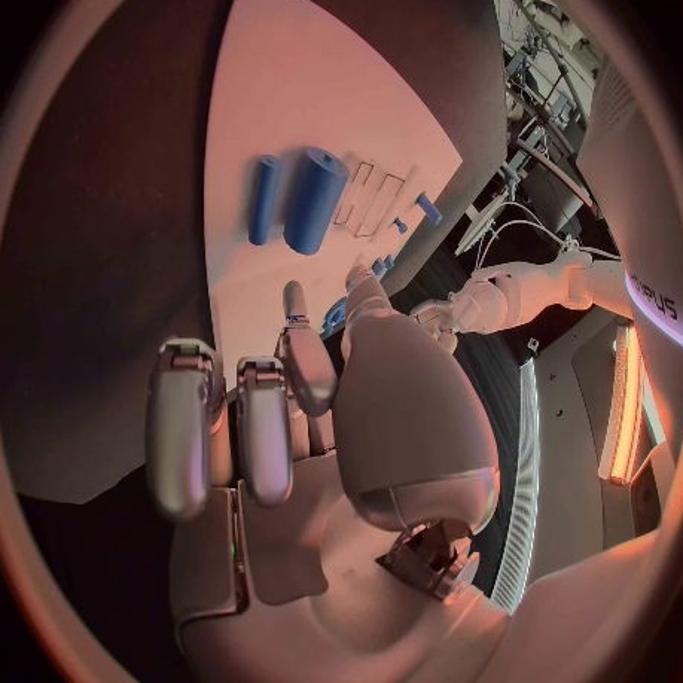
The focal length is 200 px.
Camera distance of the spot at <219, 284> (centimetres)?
The spot at <219, 284> sits about 15 centimetres away.
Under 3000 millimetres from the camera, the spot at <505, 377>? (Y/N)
Y
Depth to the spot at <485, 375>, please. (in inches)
About 60 inches.
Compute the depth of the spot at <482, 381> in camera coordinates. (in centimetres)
About 146 centimetres from the camera.
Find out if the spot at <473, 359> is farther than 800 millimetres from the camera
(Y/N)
Y
